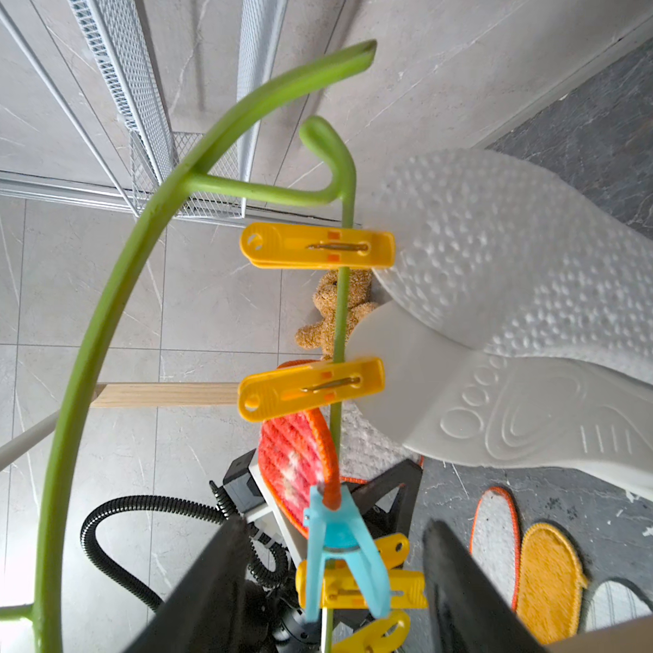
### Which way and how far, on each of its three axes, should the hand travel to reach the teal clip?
0.4 cm to the right, 3.5 cm down, 2.2 cm forward

